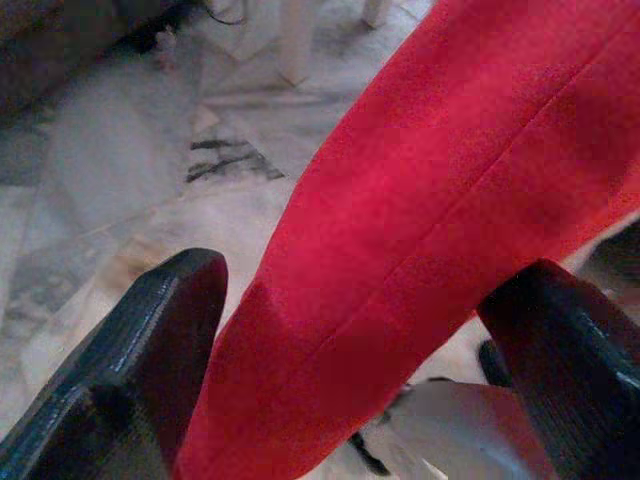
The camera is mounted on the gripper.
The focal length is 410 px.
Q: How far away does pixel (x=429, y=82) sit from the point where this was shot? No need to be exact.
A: 8 centimetres
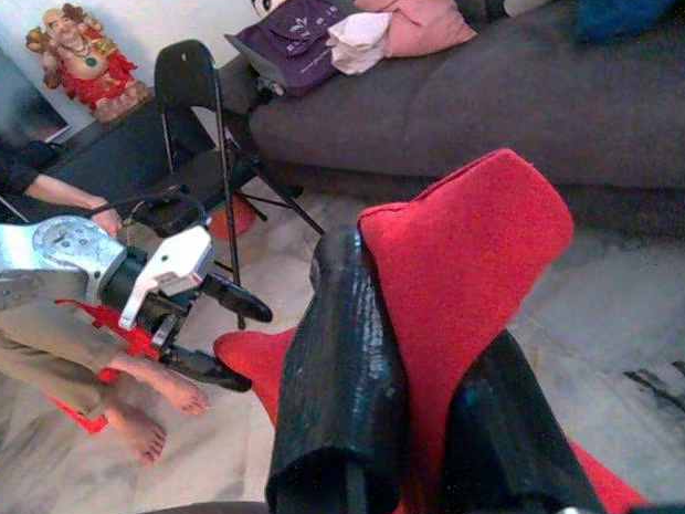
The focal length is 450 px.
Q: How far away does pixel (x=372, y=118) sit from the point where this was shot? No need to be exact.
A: 92 centimetres
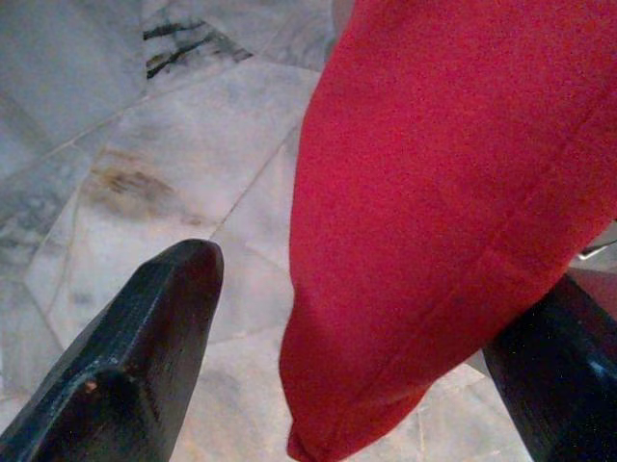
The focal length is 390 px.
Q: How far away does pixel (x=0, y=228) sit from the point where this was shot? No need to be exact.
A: 67 centimetres
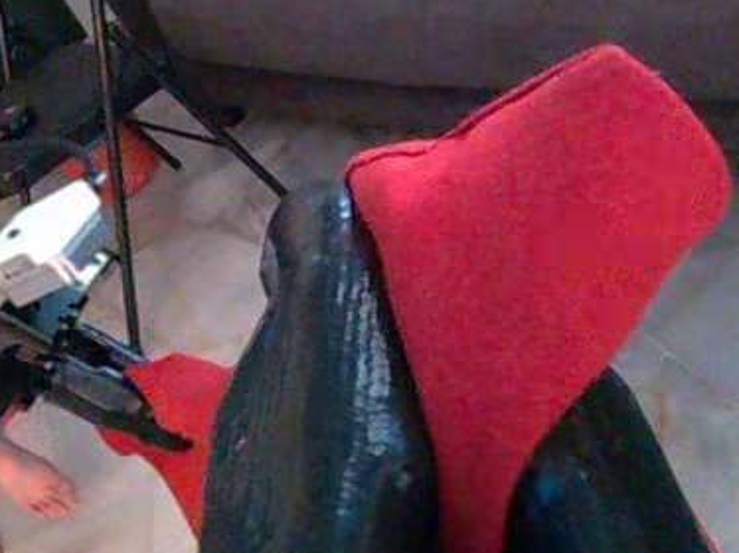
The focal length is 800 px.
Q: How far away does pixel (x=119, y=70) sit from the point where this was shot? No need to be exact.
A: 101 centimetres
